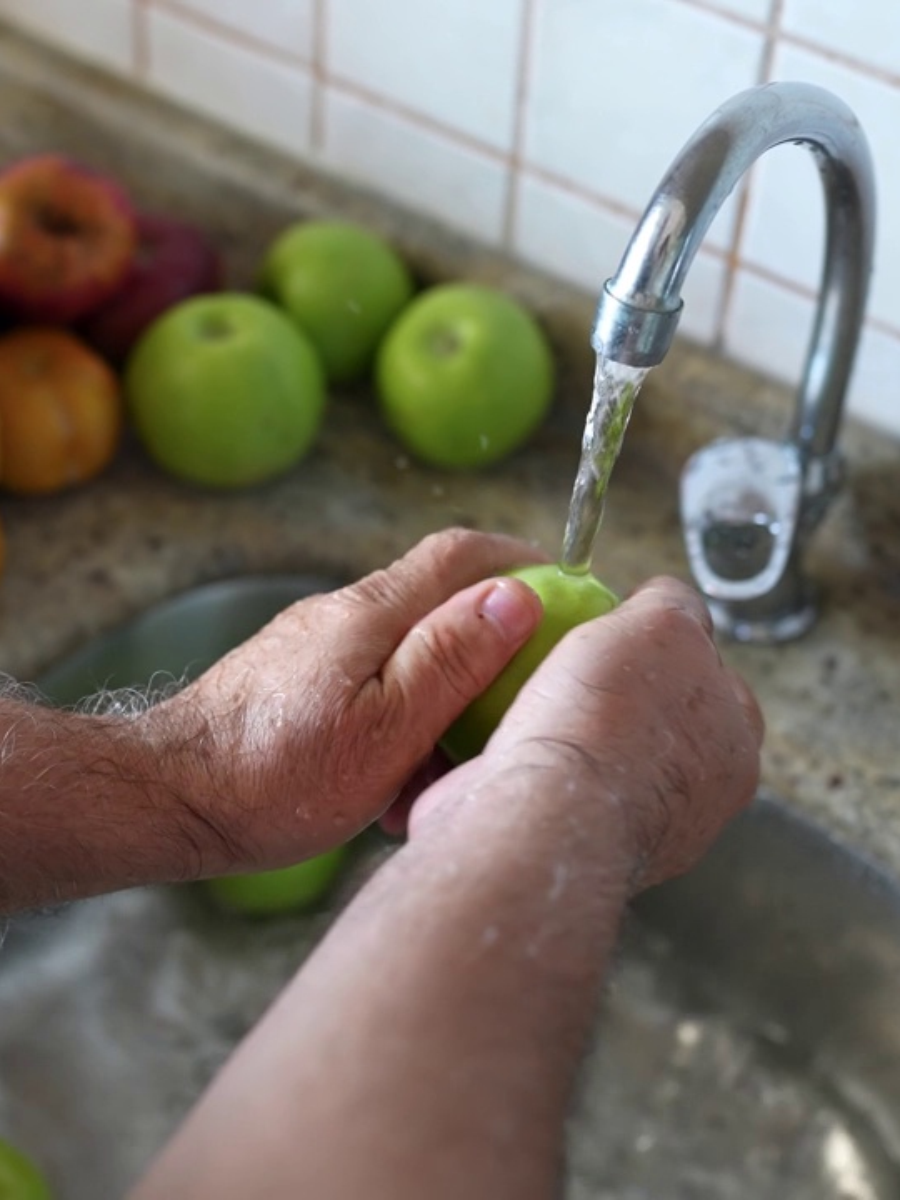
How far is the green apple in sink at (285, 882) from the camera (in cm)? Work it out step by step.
Endpoints: (205, 892), (350, 854)
Actual size ≈ 9.3 cm
Size in pixels = √((350 - 205)² + (892 - 854)²) = 150 px
Focal length ≈ 1810 px
Depth = focal length × actual size / size in pixels = 1810 × 9.3 / 150 = 112.2 cm
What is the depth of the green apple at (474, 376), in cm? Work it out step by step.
Endpoints: (465, 282), (465, 470)
Actual size ≈ 11.7 cm
Size in pixels = 470 - 282 = 188 px
Depth = focal length × actual size / size in pixels = 1810 × 11.7 / 188 = 112.6 cm
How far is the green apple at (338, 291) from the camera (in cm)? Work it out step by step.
Endpoints: (280, 234), (369, 365)
Actual size ≈ 10.2 cm
Size in pixels = √((369 - 280)² + (365 - 234)²) = 158 px
Depth = focal length × actual size / size in pixels = 1810 × 10.2 / 158 = 116.8 cm
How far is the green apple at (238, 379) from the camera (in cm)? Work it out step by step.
Endpoints: (124, 393), (327, 394)
Actual size ≈ 12.5 cm
Size in pixels = √((327 - 124)² + (394 - 393)²) = 203 px
Depth = focal length × actual size / size in pixels = 1810 × 12.5 / 203 = 111.5 cm
